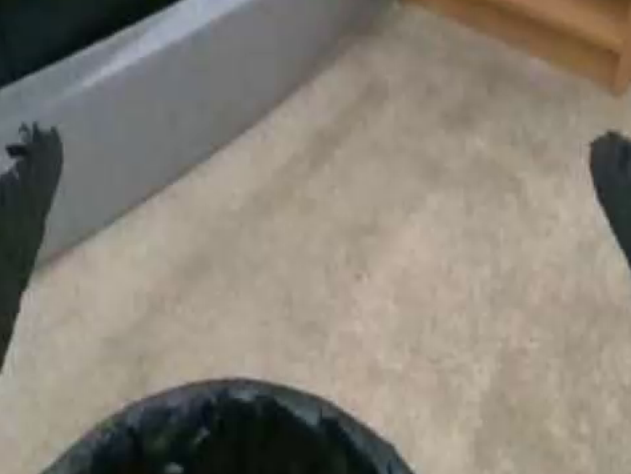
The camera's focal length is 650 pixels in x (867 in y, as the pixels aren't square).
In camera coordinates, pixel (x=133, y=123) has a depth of 31.5 in.
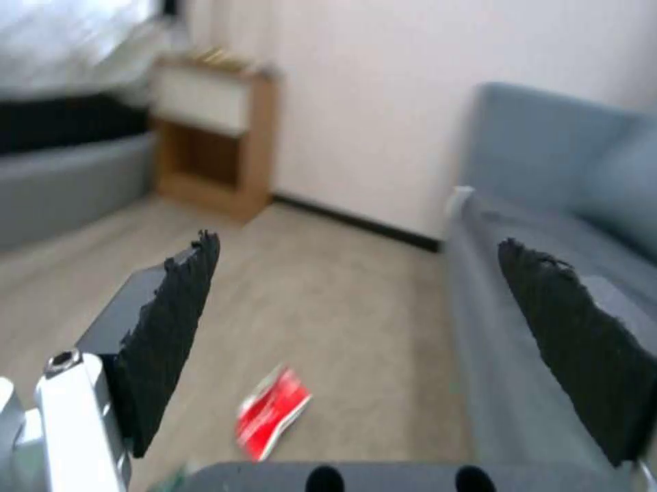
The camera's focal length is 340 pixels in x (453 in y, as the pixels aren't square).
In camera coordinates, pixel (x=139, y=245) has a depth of 41.5 in.
